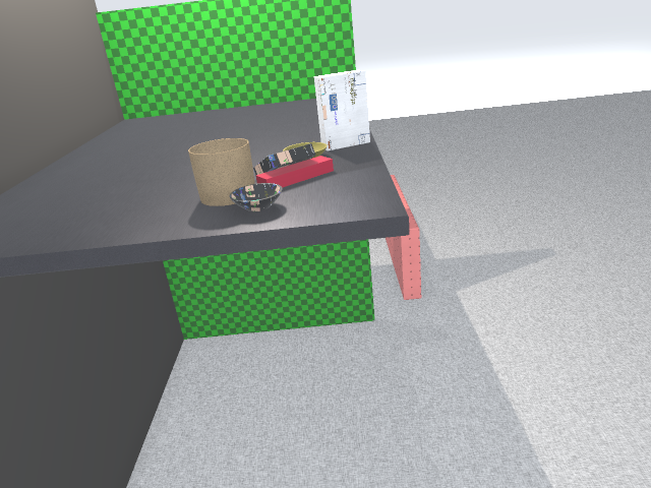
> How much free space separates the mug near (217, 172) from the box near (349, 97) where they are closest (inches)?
8 in
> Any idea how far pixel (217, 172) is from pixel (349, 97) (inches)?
14 in
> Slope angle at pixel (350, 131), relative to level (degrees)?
90°
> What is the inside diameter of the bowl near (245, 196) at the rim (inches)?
3 in
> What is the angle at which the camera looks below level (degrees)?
25°
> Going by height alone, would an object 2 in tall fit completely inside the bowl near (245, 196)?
no
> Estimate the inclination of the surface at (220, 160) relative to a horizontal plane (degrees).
90°
